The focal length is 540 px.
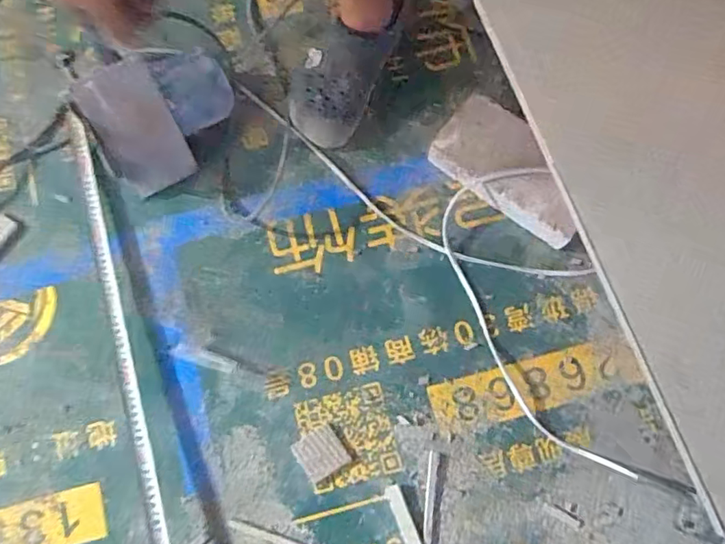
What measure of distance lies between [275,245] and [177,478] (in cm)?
32.3

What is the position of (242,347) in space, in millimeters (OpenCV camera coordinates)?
(-157, 99, 703)

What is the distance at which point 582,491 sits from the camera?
2.231 ft

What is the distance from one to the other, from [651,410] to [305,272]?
19.03 inches

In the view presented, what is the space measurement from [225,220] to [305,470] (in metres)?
0.35

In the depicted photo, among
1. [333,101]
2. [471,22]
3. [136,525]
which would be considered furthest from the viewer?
[471,22]

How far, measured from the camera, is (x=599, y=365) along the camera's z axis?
2.358 ft

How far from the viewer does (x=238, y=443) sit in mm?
680

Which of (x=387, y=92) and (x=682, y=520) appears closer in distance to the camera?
(x=682, y=520)

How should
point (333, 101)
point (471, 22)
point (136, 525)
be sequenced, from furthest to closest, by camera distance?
point (471, 22), point (333, 101), point (136, 525)

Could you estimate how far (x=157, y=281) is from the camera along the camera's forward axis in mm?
717

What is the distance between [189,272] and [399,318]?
289 millimetres

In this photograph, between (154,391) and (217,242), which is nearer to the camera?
(154,391)

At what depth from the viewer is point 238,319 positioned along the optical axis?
0.71 meters

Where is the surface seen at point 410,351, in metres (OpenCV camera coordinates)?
(0.062, 0.105, 0.715)

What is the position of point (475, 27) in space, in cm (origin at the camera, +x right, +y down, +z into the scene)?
(16.8, -36.3, 82.4)

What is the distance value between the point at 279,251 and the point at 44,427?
0.37 meters

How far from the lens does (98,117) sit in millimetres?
675

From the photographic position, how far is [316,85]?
2.485 feet

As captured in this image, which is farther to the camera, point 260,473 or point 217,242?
point 217,242

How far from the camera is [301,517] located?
662 mm

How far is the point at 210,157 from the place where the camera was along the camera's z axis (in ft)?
2.48

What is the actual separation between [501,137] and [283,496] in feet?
1.77
